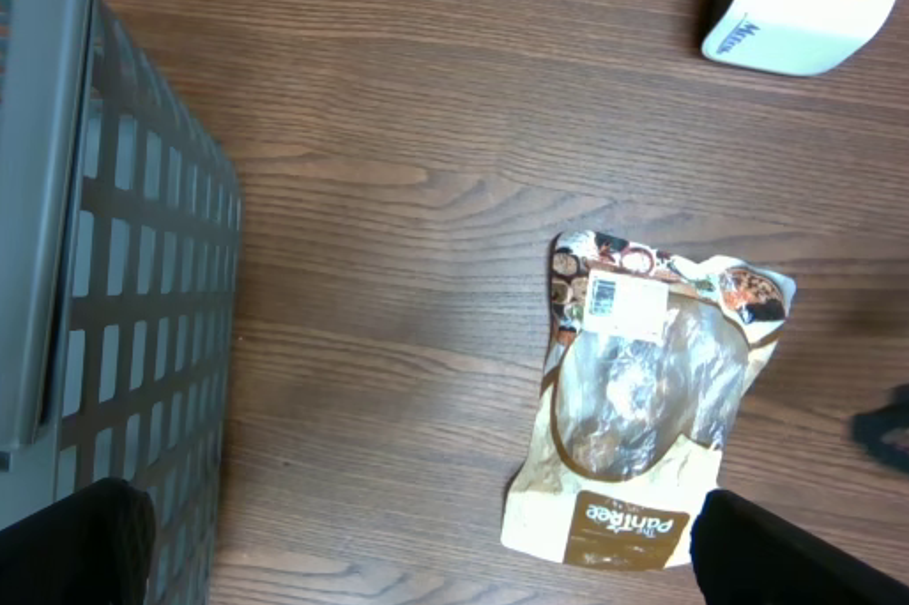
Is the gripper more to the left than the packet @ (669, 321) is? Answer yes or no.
Yes.
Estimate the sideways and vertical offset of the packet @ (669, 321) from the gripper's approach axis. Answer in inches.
Right by 6.7 inches, then down by 4.1 inches.
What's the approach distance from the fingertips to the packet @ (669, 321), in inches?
~10.9 inches.
